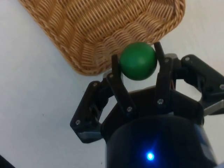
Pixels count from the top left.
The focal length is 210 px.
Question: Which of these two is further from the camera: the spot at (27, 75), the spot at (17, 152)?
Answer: spot at (17, 152)

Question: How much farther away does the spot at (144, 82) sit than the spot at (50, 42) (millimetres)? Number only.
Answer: 59

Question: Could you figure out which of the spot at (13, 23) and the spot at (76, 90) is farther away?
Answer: spot at (76, 90)

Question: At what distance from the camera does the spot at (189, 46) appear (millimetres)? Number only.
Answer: 399

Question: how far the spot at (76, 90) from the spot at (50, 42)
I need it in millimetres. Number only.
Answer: 114

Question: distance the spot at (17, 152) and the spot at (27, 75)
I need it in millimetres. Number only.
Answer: 248

